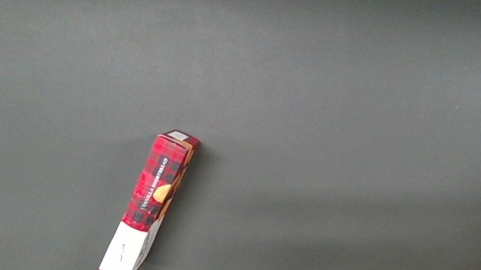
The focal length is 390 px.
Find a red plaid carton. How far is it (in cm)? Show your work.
Pixel: (148, 209)
Edges: (129, 201), (164, 217)
Apparent span = sqrt((164 - 129)**2 + (217 - 201)**2) = 38 px
Physical span ~ 4.9 cm
Depth = focal length * physical span / apparent span = 390 * 4.9 / 38 = 50.3 cm
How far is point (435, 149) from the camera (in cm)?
55.7
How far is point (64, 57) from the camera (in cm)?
52.4
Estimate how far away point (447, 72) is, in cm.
53.7
